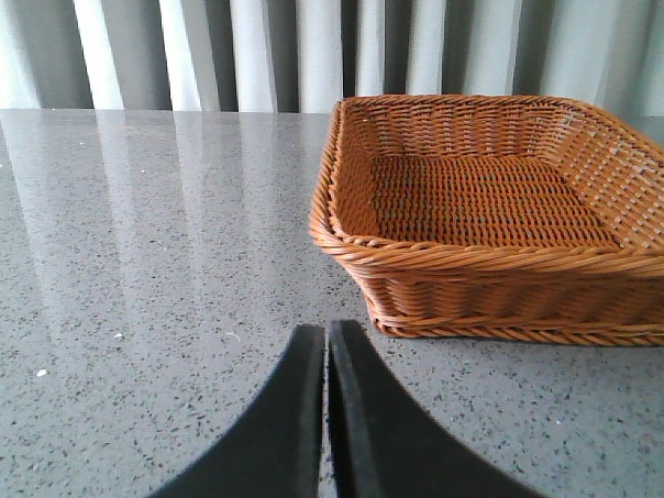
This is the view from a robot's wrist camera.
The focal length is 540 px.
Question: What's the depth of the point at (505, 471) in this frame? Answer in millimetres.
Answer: 237mm

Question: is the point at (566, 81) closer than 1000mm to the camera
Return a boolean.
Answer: true

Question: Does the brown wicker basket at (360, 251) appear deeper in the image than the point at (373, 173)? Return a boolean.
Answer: false

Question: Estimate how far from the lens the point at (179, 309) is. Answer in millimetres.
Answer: 344mm

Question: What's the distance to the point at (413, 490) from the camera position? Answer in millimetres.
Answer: 59mm

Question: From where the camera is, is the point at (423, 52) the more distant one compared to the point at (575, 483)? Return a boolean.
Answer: true

